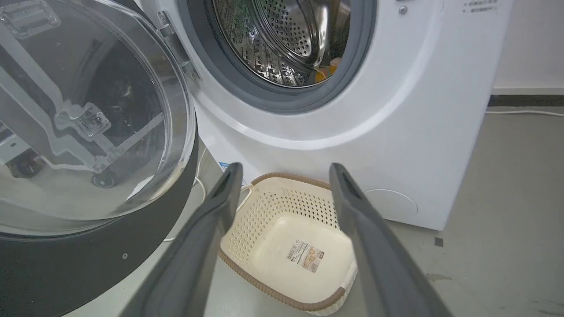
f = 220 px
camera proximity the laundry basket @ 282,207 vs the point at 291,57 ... The laundry basket @ 282,207
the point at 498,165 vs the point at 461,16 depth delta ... 336 mm
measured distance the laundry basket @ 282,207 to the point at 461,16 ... 527 mm
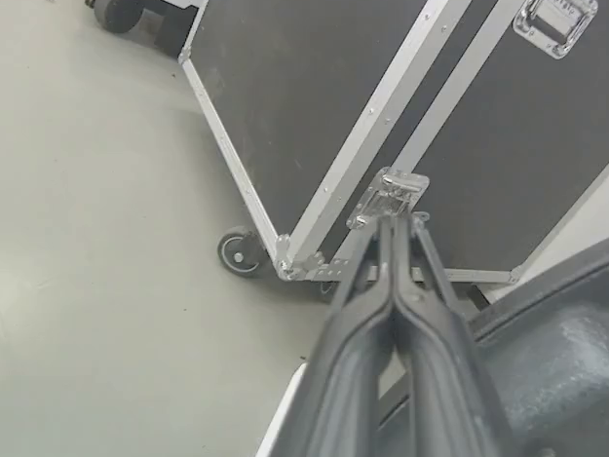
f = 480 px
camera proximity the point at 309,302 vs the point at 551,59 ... The point at 551,59
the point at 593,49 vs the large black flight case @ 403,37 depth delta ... 96 mm
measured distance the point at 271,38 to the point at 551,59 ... 536 mm
